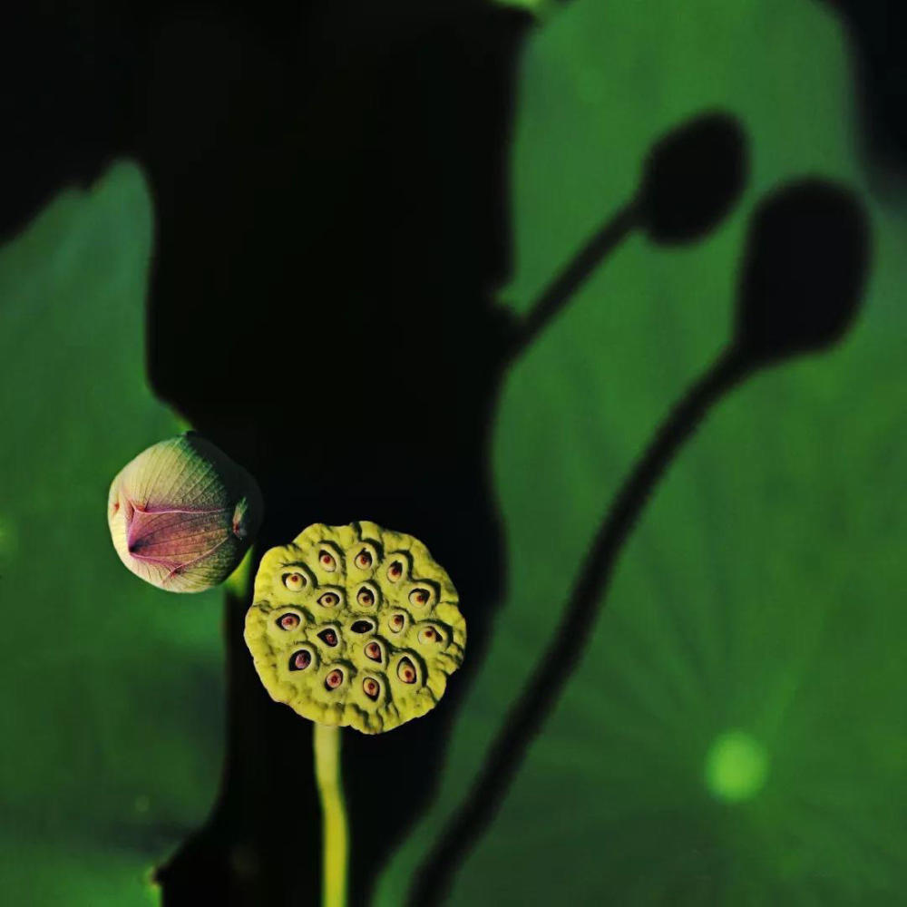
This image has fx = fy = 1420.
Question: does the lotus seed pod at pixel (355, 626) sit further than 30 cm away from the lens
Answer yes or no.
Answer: yes

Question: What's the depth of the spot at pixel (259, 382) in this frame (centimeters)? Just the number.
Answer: 69.7

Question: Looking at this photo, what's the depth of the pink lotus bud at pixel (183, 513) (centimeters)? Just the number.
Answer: 56.3

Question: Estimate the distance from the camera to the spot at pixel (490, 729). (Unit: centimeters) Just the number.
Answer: 64.9

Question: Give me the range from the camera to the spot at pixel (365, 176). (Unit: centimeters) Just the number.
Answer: 69.7

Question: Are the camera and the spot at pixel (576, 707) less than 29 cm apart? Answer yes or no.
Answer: no

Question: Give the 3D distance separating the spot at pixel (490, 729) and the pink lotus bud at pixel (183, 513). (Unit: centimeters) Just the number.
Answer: 18.2

